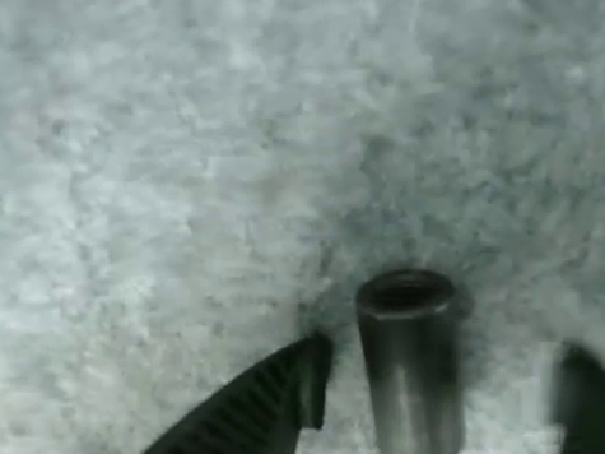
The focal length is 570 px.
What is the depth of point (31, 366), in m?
0.105
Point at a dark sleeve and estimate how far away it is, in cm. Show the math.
Position in the image: (413, 361)
Edge pixels: (366, 371), (458, 365)
Apparent size = sqrt((458 - 366)^2 + (371 - 365)^2) = 92 px
Real size ≈ 1.6 cm
Depth = focal length * real size / apparent size = 570 * 1.6 / 92 = 9.9 cm
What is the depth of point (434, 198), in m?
0.093
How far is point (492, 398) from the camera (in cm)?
10.9
